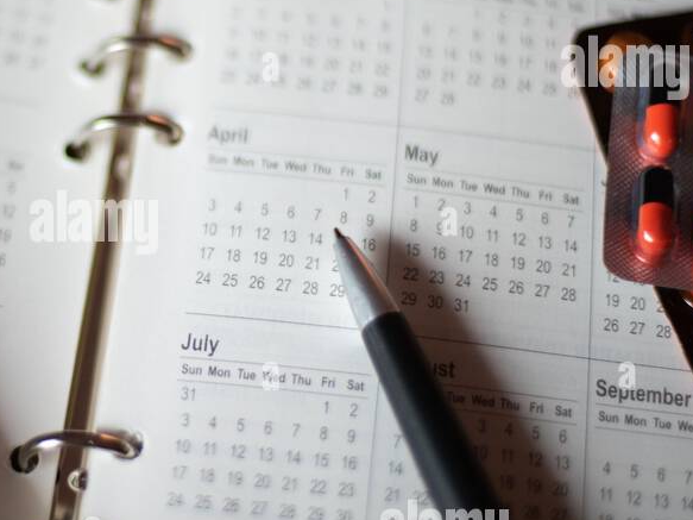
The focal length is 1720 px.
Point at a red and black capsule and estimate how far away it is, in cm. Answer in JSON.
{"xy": [655, 214], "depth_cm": 34.6}
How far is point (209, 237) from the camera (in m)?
0.35
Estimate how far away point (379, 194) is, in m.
0.36
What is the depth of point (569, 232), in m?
0.35
